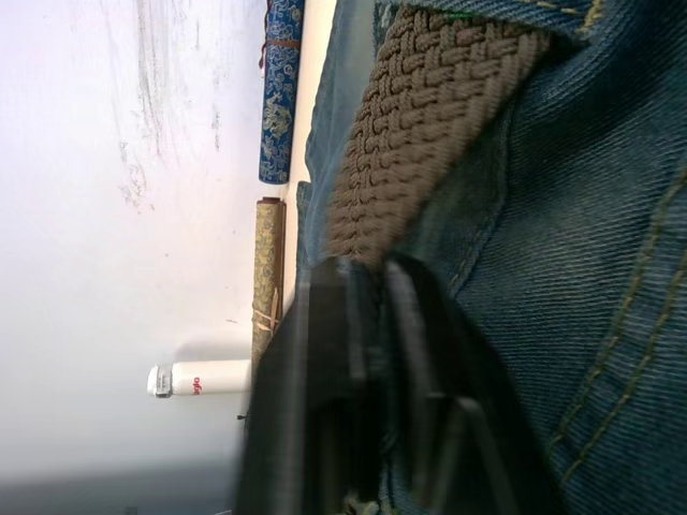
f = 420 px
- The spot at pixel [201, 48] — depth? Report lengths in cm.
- ~58.8 cm
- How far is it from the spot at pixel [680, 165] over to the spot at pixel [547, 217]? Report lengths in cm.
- ~2.6 cm
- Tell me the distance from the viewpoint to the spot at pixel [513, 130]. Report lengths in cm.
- ~8.8 cm
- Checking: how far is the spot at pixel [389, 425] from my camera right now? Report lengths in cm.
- ~6.6 cm
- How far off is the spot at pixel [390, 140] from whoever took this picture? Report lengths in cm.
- ~9.3 cm
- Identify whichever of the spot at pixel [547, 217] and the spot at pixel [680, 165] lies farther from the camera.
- the spot at pixel [547, 217]
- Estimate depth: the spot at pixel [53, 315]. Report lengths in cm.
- ~75.4 cm
